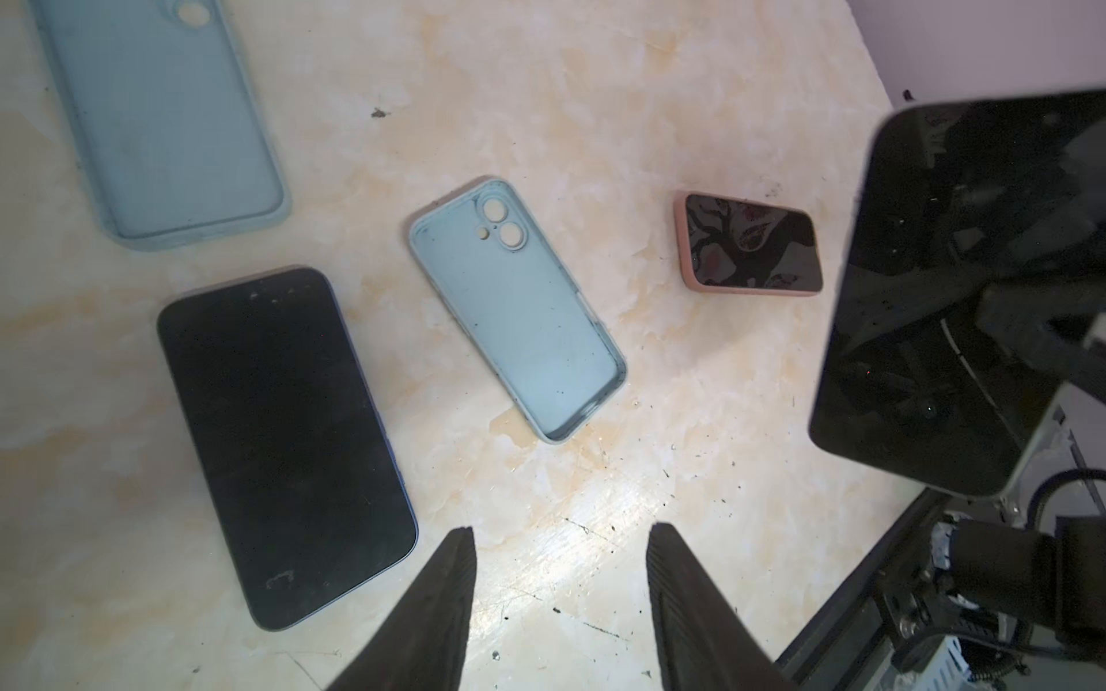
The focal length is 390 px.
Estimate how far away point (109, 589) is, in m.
0.158
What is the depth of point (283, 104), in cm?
21.6
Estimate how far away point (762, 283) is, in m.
0.314
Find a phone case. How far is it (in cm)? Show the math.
Pixel: (508, 291)
Edges: (449, 200), (590, 415)
Apparent size = √((590 - 449)² + (415 - 200)²) = 257 px
True size ≈ 15.3 cm
Depth = focal length × true size / apparent size = 390 × 15.3 / 257 = 23.2 cm
